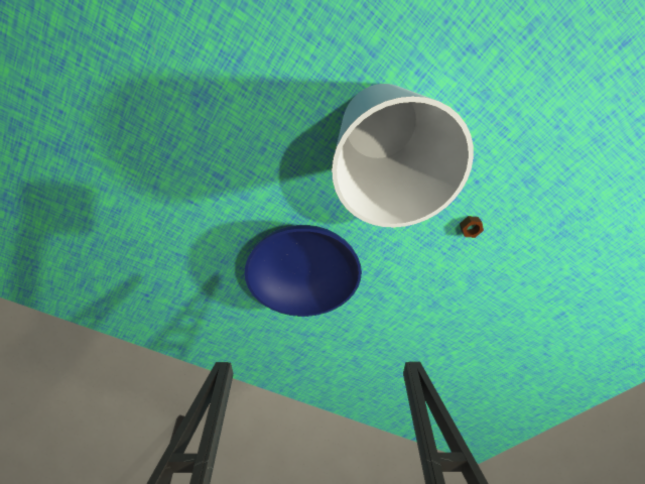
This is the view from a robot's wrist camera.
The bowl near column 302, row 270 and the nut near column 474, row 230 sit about 0.181 metres from each other.
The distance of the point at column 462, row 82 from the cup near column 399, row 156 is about 0.074 metres.
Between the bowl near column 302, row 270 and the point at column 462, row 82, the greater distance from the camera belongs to the bowl near column 302, row 270.
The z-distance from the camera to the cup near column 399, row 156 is 0.317 metres.
